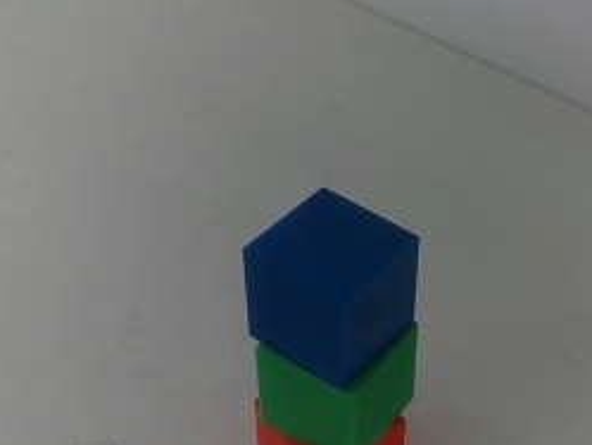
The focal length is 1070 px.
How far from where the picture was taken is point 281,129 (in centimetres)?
71.8

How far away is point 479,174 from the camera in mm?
679

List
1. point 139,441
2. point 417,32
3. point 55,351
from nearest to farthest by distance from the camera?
point 139,441
point 55,351
point 417,32

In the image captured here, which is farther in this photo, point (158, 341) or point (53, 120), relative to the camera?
point (53, 120)

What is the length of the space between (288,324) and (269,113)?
325mm

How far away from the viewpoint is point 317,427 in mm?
456

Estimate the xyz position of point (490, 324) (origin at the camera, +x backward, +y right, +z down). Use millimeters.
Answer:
(-588, 108, 57)

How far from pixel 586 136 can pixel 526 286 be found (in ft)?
0.487

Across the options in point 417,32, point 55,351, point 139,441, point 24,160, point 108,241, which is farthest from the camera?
point 417,32

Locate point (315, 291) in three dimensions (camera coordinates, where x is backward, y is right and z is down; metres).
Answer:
(-0.403, 0.007, 0.026)

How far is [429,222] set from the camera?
0.649 m

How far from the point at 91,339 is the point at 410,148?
24.0 cm

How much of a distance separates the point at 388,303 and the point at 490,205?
248 millimetres

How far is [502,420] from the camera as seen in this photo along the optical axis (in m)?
0.541

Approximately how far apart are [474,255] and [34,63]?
0.351 meters

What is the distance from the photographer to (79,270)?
631 millimetres

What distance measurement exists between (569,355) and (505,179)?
0.145m

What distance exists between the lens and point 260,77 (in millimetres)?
763

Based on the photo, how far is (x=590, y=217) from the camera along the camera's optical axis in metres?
0.646

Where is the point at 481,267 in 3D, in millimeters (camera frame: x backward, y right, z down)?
(-619, 108, 26)

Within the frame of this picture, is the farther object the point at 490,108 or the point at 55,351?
the point at 490,108

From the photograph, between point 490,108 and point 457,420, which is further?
point 490,108

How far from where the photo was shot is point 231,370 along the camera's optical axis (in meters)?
0.573
